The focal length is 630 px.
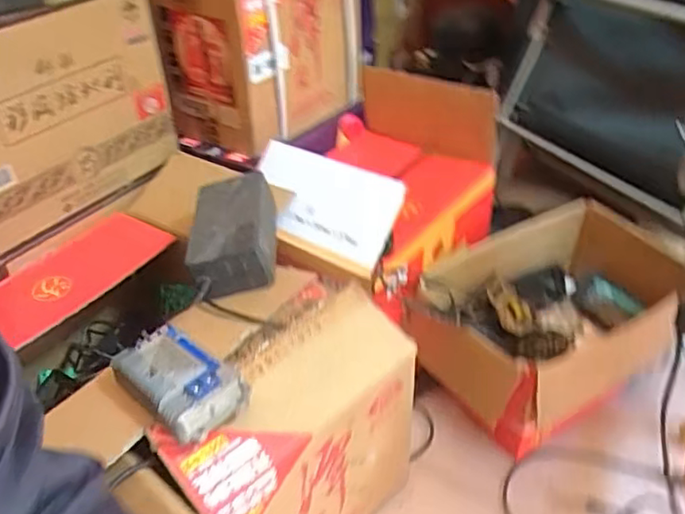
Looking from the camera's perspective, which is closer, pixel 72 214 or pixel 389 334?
pixel 389 334

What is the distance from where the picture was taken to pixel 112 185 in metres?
1.001

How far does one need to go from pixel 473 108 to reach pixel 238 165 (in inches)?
16.47

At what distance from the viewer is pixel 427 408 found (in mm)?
1038

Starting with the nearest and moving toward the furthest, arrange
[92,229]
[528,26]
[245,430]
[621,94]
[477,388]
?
[245,430] → [477,388] → [92,229] → [621,94] → [528,26]

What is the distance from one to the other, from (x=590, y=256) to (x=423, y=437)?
1.532ft

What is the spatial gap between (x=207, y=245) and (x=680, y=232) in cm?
76.1

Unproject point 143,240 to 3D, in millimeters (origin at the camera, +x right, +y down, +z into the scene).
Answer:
(-313, -26, 979)

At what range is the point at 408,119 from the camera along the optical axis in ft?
3.908

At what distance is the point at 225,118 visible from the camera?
41.10 inches

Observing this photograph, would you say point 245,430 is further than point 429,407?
No

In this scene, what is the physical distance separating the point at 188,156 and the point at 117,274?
238 mm

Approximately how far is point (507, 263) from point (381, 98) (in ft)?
1.256

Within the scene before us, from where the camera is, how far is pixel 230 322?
77.0cm

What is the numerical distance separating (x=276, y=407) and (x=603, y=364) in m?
0.483

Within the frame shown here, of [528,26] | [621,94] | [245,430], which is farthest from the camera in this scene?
[528,26]

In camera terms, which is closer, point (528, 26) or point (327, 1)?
point (327, 1)

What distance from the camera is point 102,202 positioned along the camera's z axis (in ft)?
3.258

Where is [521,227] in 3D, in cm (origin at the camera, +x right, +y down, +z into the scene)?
(30.7, -5.1, 109.0)

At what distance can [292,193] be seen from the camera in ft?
3.189

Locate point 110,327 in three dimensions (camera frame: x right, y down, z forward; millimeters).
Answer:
(-368, 112, 990)

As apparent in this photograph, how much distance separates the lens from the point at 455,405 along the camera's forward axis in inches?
40.19

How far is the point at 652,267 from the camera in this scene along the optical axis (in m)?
1.105
